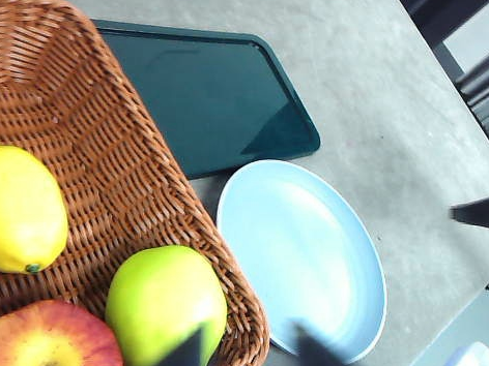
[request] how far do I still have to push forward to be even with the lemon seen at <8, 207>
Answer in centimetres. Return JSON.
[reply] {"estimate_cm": 12.1}
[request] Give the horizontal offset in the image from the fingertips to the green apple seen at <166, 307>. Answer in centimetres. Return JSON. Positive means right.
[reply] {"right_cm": -4.5}
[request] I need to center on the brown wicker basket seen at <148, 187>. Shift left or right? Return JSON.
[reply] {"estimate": "left"}
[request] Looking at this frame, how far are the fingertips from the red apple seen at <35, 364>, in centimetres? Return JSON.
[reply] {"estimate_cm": 12.5}
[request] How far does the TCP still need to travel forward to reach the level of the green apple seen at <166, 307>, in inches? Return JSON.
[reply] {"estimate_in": 4.3}
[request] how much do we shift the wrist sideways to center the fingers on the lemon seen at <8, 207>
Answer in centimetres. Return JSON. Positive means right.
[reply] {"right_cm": -12.5}
